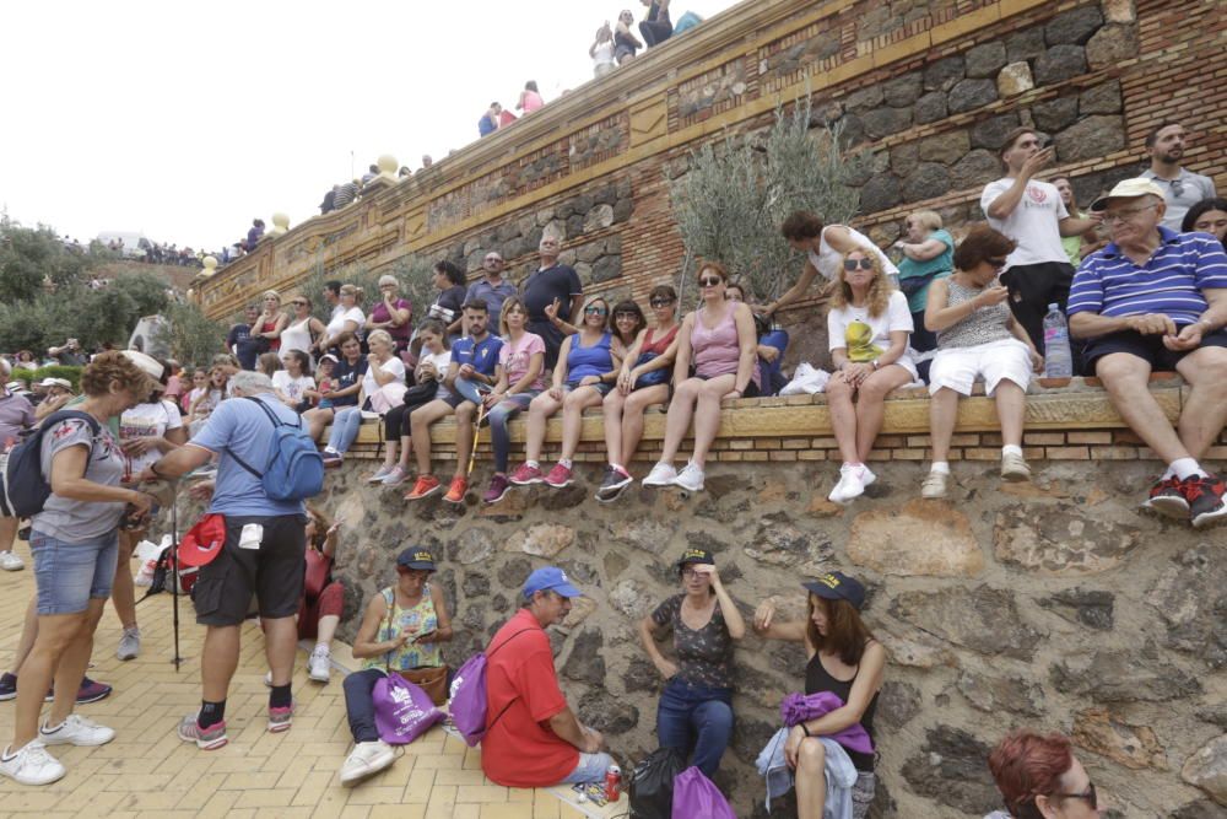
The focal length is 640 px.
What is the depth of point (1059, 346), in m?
3.262
